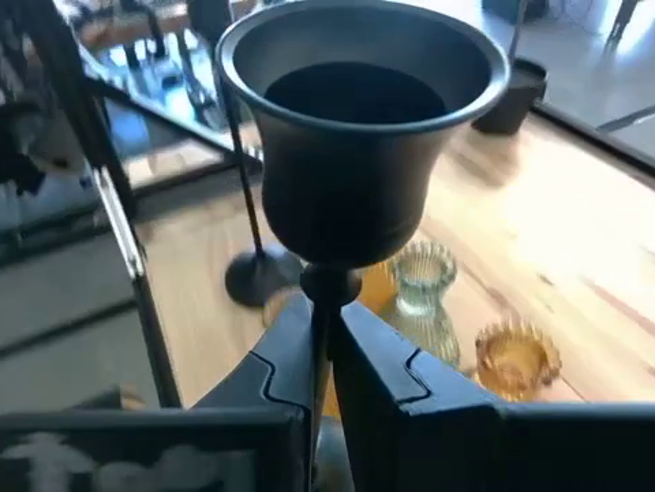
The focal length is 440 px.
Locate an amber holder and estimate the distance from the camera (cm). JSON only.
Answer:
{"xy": [516, 357], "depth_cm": 22.6}

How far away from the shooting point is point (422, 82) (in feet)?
0.309

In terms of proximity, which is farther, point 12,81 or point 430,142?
point 12,81

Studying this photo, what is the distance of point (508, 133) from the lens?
2.590 feet

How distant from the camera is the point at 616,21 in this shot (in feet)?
10.072

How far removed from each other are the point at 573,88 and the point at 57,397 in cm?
297.5

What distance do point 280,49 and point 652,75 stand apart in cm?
334.0

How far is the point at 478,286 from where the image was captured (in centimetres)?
55.8

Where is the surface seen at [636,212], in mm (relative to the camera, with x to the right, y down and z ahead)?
(418, -45, 641)

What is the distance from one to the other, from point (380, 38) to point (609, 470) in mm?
84

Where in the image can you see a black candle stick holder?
[360,130]

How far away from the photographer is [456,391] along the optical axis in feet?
0.212

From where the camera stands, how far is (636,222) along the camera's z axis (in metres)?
0.628

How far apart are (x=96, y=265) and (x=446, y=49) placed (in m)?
1.989

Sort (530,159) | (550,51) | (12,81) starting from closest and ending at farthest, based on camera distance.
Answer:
1. (530,159)
2. (12,81)
3. (550,51)

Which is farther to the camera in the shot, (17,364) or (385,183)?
(17,364)

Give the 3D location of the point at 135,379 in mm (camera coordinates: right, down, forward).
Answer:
(-637, 442, 1426)

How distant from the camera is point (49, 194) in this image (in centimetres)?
188.7

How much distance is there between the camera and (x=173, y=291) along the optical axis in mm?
372

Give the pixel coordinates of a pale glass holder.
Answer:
(423, 290)
